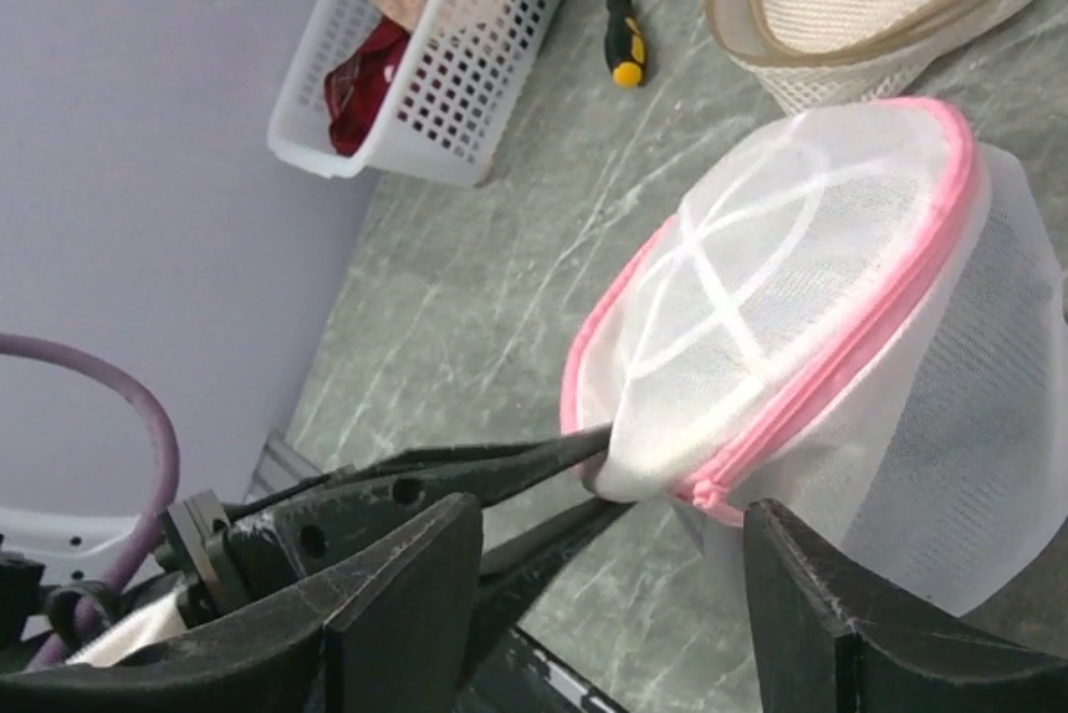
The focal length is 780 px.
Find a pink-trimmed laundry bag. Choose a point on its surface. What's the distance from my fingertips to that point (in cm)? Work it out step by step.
Where the fingertips would meet: pixel (611, 514), depth ≈ 14.9 cm
Pink-trimmed laundry bag: pixel (821, 354), depth ≈ 17.8 cm
Ahead = object depth - fingertip depth = 17.8 - 14.9 = 2.9 cm
Right of the fingertips ≈ 4.7 cm
Down from the fingertips ≈ -3.2 cm
Distance = √(ahead² + right² + down²) = √(2.9² + 4.7² + (-3.2)²) = 6.4 cm
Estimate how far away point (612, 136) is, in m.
0.511
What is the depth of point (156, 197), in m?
0.670
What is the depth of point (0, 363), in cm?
62.7
